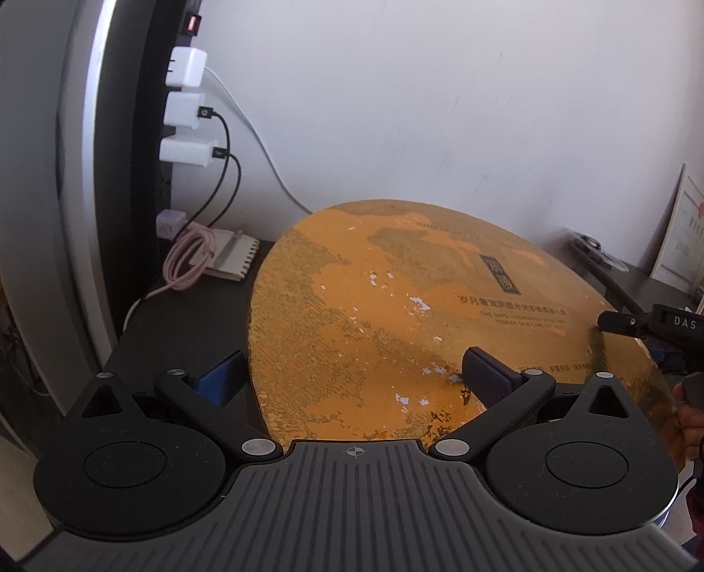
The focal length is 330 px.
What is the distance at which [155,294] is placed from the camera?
0.350 m

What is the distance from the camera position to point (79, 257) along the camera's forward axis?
0.960 ft

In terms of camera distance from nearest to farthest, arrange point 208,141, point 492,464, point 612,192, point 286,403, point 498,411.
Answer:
point 492,464 < point 498,411 < point 286,403 < point 208,141 < point 612,192

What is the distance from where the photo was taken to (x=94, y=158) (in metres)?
0.254

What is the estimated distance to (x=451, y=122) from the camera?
474 mm

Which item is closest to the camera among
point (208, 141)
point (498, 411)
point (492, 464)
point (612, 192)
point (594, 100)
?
point (492, 464)

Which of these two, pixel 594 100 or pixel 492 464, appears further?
pixel 594 100

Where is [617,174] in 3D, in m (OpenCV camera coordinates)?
(0.555, -0.228, 0.521)

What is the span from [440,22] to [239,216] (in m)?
0.454

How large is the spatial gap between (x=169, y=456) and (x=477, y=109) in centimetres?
56.6

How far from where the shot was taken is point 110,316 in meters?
0.355

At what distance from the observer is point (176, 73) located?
28.5 cm

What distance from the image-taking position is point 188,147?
1.132 feet

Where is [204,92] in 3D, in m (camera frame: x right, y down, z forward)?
(-0.230, -0.280, 0.392)

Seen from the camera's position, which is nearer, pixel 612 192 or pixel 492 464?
pixel 492 464

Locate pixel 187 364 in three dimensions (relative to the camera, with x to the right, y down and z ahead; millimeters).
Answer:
(-172, 83, 290)

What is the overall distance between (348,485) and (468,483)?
0.072ft

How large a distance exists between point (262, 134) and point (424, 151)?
9.92 inches

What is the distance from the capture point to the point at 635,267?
2.089 feet

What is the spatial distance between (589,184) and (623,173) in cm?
11.7

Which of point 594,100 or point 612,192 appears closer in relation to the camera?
point 594,100

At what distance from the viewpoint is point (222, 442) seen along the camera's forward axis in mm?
63

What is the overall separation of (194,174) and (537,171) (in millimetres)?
577
